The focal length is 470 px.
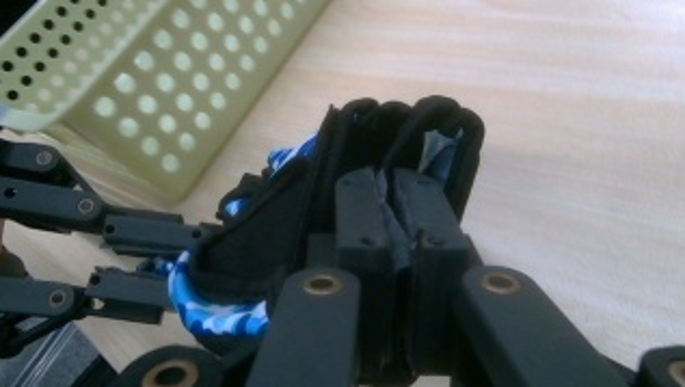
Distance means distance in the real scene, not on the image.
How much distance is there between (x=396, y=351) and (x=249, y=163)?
0.196 metres

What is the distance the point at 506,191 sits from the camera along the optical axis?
0.179m

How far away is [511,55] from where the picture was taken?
8.47 inches

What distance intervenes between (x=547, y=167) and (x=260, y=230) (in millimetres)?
118

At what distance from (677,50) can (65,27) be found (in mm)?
407

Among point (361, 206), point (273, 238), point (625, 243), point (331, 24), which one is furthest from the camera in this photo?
point (331, 24)

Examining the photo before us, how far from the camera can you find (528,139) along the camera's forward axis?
0.613ft

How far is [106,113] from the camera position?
0.717ft

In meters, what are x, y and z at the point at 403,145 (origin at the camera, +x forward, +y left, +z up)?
(0.096, -0.012, 0.010)

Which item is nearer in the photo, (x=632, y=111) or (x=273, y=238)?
(x=273, y=238)

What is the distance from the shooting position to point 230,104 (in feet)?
0.894

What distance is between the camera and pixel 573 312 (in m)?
0.146

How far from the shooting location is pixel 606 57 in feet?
0.626

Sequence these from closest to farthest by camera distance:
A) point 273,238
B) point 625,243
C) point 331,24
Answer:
1. point 273,238
2. point 625,243
3. point 331,24

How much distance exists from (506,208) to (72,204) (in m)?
0.153

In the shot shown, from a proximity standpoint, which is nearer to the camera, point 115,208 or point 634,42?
point 115,208

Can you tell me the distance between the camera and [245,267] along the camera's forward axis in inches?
4.56

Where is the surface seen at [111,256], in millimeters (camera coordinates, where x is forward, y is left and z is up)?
(273, 134, -36)

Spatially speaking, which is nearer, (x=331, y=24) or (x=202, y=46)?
(x=202, y=46)

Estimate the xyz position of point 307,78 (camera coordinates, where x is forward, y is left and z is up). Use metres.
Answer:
(0.279, 0.021, 0.069)

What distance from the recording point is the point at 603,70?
0.188 meters

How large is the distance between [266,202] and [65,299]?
8.6cm

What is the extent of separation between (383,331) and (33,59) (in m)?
0.396
